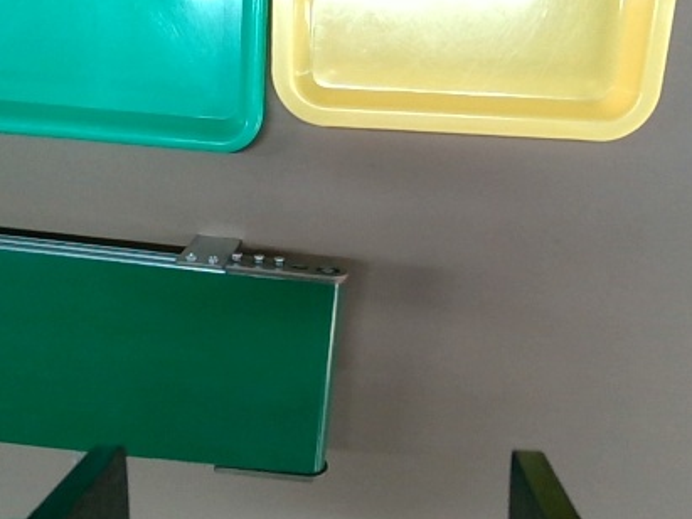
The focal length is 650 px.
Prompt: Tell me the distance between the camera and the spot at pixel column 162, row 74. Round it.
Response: 18 inches

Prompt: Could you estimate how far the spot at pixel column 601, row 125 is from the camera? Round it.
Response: 17 inches

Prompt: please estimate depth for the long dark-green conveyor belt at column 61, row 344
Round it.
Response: 18 inches

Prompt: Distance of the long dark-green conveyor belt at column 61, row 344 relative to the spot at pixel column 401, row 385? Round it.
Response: 10 inches

